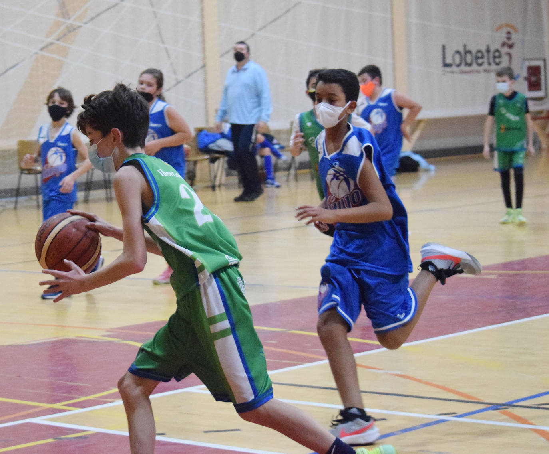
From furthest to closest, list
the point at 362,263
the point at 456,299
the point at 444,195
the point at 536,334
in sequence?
the point at 444,195 → the point at 456,299 → the point at 536,334 → the point at 362,263

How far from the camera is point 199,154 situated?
2943cm

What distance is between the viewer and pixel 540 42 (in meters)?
43.9

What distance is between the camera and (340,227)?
735 centimetres

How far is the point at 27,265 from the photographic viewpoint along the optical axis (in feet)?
53.0

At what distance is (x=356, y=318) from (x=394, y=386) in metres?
1.11

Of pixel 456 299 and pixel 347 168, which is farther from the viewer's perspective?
pixel 456 299

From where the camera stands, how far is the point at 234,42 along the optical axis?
1253 inches

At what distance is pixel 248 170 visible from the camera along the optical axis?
83.6 feet

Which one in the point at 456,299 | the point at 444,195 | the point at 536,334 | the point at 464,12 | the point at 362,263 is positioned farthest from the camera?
the point at 464,12

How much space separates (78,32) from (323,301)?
21.5 meters

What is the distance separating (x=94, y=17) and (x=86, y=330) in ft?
59.2

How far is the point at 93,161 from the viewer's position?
594cm

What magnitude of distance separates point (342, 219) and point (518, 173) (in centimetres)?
1197

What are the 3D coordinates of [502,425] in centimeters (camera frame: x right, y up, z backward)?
(90, -79, -674)

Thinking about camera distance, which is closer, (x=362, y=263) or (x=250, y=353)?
(x=250, y=353)

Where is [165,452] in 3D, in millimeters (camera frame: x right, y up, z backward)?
(-414, -855, -6477)

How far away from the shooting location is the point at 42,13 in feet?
89.2

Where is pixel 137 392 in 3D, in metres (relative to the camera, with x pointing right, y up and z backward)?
(-0.46, -0.55, -5.69)

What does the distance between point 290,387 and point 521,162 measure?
11004 millimetres

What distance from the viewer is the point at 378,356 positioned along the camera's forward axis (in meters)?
9.09

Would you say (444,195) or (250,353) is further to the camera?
(444,195)

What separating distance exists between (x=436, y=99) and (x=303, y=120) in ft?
83.0
